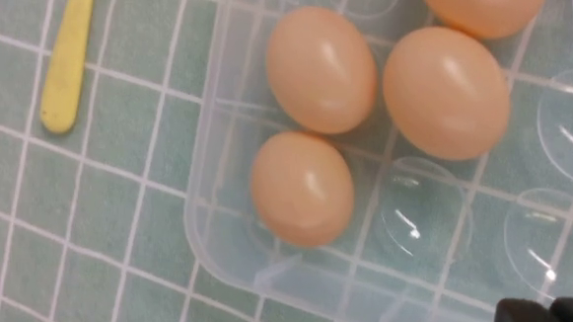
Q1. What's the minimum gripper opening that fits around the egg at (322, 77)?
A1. 4.1 centimeters

